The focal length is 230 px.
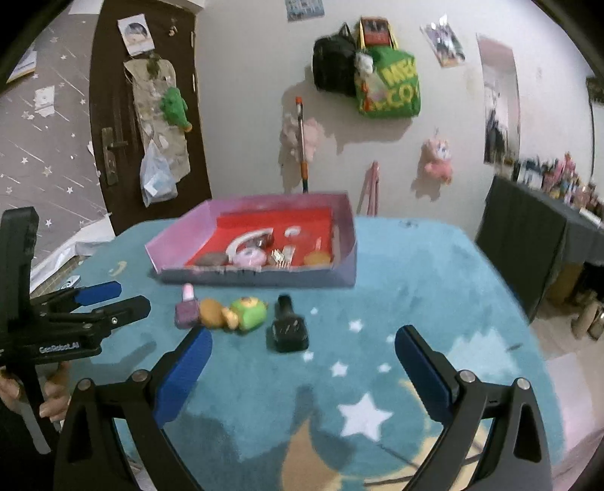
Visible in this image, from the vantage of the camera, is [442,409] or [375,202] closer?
[442,409]

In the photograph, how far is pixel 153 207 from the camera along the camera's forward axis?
96.7 cm

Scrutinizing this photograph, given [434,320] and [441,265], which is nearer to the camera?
[434,320]

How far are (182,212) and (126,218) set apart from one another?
0.426 meters

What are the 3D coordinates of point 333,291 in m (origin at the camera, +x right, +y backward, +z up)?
(0.040, -0.298, -0.037)

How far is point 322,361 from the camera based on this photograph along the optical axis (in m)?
0.208

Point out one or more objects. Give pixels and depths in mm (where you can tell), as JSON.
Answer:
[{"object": "door", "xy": [124, 124]}, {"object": "purple nail polish bottle", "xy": [186, 308], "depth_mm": 258}, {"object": "red floor", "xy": [211, 243], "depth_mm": 448}, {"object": "black bottle", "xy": [288, 330], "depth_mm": 222}, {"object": "dark table", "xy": [529, 234]}]

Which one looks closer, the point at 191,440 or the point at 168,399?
the point at 168,399

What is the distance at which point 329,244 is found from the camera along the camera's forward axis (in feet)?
1.306

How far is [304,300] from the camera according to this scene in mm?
288

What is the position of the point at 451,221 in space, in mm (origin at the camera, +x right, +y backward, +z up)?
(924, -1214, 257)

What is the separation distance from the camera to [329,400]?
172 mm

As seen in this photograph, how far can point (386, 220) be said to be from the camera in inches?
19.24

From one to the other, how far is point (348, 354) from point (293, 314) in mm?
75

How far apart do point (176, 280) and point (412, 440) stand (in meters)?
0.364

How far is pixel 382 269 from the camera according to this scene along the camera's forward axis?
12.98 inches

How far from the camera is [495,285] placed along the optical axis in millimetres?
262

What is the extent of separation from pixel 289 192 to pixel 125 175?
3.080ft
